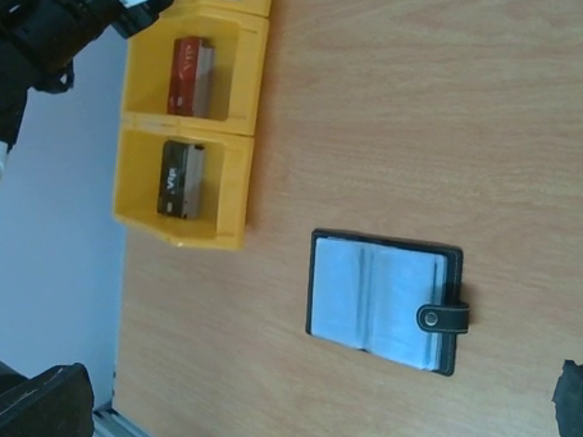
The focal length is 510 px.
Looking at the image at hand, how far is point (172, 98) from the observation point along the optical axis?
62.7 cm

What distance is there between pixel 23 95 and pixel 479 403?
1.424 ft

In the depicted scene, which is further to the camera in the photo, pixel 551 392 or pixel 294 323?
pixel 294 323

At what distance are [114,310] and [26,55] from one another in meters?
0.514

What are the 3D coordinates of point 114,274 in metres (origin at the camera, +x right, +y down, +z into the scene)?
(-0.282, 0.090, 0.823)

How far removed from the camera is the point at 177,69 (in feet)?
2.039

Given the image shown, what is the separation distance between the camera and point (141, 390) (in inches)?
28.43

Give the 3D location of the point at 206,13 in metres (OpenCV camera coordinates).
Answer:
(-0.084, -0.203, 0.501)

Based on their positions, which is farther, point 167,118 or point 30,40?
point 167,118

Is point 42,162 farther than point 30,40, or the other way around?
point 42,162

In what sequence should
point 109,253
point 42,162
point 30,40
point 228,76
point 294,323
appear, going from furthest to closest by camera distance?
point 109,253, point 42,162, point 228,76, point 294,323, point 30,40

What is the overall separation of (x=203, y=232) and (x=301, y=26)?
0.792 feet

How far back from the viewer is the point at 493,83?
378 millimetres

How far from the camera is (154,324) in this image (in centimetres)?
69.9

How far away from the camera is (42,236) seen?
2.420 feet

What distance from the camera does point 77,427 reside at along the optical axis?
3.64 inches

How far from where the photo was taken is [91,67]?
0.753 metres

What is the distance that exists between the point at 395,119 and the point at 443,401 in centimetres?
24.2

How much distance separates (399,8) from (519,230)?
21.9cm

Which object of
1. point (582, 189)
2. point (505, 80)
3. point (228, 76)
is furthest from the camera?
point (228, 76)

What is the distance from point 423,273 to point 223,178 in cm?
23.0

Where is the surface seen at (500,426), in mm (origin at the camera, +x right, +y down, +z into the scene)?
(160, 159, 376)

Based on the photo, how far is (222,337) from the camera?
602mm
